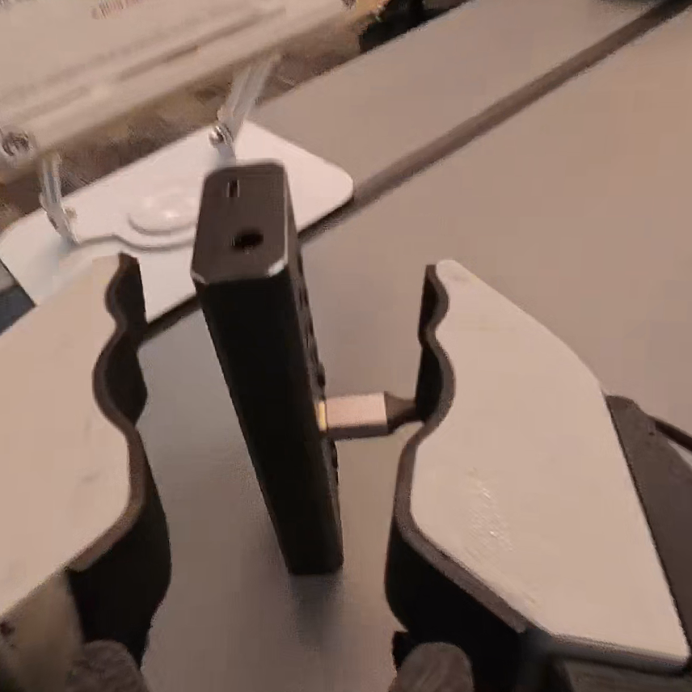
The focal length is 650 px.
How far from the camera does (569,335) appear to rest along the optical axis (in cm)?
34.9

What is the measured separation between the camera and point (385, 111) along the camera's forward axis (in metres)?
0.526

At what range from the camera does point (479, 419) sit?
89mm

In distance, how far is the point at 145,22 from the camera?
0.945 feet

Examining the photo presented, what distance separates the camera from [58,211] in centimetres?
40.0

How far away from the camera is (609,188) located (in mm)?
430

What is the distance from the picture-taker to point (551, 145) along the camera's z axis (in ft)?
1.542
